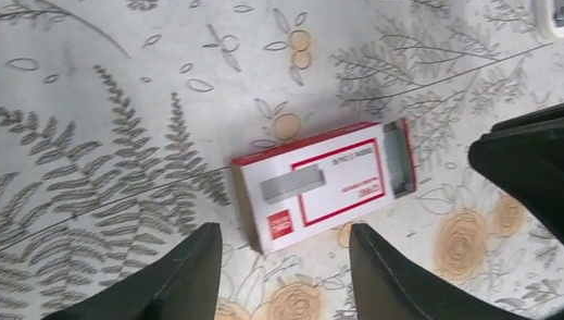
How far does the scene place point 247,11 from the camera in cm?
18.8

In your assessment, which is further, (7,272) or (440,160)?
(440,160)

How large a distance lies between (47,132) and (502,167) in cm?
17.0

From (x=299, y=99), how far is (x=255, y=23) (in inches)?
1.43

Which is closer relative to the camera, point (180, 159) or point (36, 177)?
point (36, 177)

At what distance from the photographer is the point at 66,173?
0.538ft

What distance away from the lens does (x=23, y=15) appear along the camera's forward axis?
0.15 m

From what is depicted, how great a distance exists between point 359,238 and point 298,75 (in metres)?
0.09

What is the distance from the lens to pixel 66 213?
0.541 ft

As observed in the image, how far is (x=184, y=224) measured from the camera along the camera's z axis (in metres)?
0.18

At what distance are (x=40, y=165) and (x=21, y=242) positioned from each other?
0.03 metres

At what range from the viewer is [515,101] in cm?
26.5

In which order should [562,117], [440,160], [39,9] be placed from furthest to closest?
[440,160], [562,117], [39,9]

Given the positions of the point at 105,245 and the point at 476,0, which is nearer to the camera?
the point at 105,245

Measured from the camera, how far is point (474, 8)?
0.24 metres

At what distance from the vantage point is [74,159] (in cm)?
16.5

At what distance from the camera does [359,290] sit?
0.13 meters

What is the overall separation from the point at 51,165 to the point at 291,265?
105 mm

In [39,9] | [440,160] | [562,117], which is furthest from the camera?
[440,160]

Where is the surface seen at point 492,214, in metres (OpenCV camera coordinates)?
(0.122, 0.032, 0.265)

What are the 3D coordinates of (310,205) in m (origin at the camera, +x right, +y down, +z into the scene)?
(0.012, 0.018, 0.191)

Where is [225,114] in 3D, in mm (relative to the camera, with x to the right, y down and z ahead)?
(-22, -18, 188)

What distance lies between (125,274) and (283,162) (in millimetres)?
73
